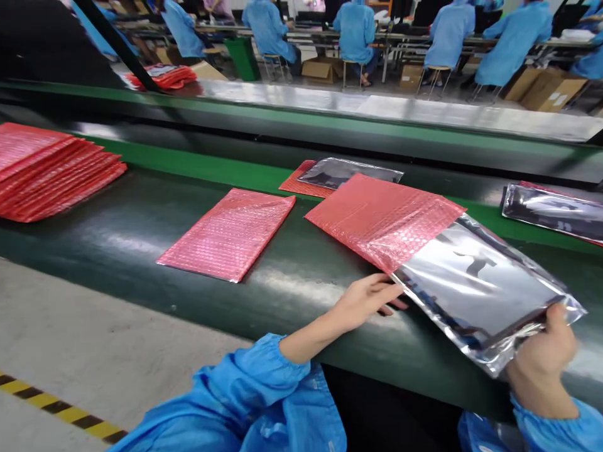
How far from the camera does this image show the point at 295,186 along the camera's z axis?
0.586 meters

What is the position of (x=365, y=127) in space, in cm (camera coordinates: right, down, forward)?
(25.5, -52.7, 80.1)

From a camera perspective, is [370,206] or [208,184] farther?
[208,184]

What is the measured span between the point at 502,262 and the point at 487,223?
24.2cm

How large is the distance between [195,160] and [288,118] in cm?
44.0

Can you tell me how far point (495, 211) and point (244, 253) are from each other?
2.060 feet

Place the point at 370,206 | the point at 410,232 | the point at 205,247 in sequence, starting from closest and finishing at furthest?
the point at 410,232 < the point at 370,206 < the point at 205,247

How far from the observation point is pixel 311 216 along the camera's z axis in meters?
0.492

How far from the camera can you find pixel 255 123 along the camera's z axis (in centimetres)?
94.2

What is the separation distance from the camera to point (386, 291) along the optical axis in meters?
0.265

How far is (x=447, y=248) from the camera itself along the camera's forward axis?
11.10 inches

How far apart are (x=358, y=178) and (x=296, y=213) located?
0.188 meters

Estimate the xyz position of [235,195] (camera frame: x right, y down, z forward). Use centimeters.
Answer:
(-16.2, -10.2, 57.9)

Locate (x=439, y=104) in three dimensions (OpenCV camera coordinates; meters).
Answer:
(1.789, -2.113, 2.394)

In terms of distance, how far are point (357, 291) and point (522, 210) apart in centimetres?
51.8

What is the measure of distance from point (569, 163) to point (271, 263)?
1.093m

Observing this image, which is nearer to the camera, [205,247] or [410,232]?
[410,232]

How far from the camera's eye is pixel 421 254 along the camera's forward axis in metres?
0.291

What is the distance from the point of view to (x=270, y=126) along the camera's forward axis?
2.982 ft

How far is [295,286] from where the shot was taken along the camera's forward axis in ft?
1.339

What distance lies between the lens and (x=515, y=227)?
39.7 cm

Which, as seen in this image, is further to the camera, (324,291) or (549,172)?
(549,172)

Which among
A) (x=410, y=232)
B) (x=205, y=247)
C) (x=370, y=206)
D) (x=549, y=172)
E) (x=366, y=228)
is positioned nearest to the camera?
(x=410, y=232)
